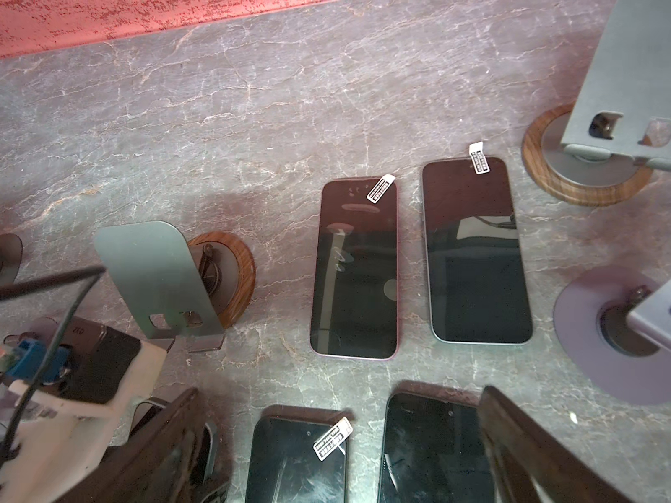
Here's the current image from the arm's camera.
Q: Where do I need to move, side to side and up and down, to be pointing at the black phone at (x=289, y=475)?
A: 32 mm left; 140 mm down
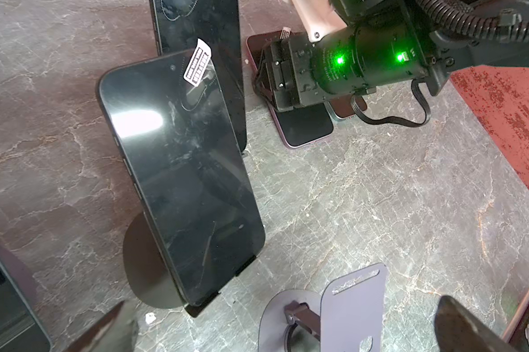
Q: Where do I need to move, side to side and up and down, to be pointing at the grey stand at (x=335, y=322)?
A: 33 mm right; 95 mm down
